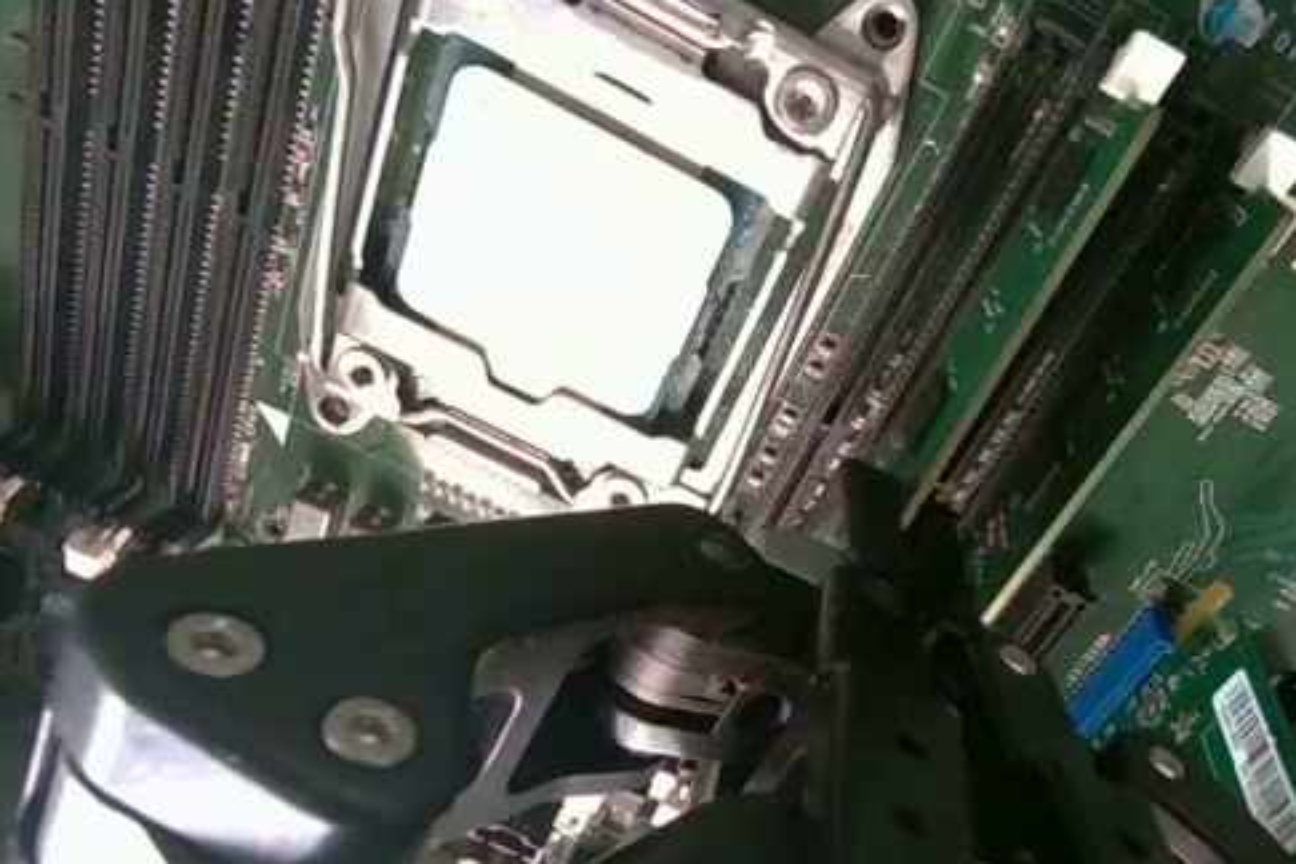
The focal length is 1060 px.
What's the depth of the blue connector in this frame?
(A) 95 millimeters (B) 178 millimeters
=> B
